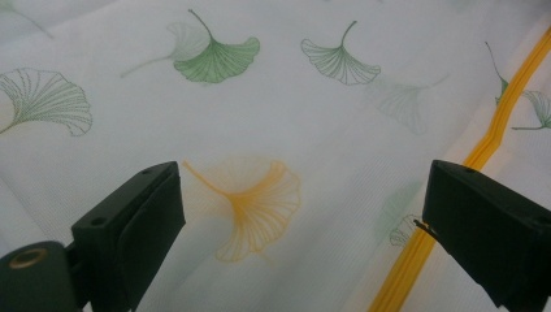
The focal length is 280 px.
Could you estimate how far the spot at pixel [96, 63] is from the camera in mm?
That's 159 millimeters.

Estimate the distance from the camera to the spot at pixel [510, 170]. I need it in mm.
Around 169 millimeters.

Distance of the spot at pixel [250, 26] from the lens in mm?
Around 190 millimeters.

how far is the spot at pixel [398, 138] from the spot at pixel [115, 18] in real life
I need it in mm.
My estimate is 189 millimeters.

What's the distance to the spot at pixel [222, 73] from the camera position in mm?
It's roughly 169 millimeters from the lens.

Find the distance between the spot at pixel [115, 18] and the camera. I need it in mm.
Roughly 175 millimeters.

